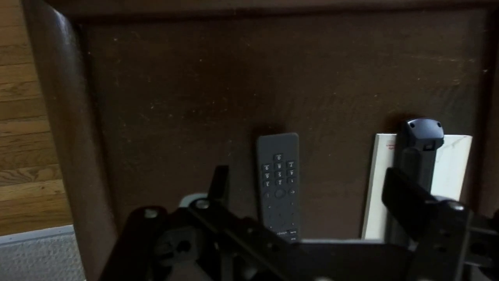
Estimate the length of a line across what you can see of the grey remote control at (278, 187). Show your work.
Physical size ≈ 4.5 cm
Opposite edges: (257, 187), (298, 187)
Size in the image = 298 − 257 = 41 px
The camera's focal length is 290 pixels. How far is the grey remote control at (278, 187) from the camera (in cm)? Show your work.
Distance from the camera = focal length × physical size ÷ size in the image = 290 × 4.5 ÷ 41 = 31.8 cm
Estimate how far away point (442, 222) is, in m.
0.098
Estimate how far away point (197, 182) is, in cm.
32.1
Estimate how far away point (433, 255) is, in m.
0.081
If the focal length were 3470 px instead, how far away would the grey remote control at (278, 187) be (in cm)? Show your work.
Distance from the camera = focal length × physical size ÷ size in the image = 3470 × 4.5 ÷ 41 = 380.9 cm
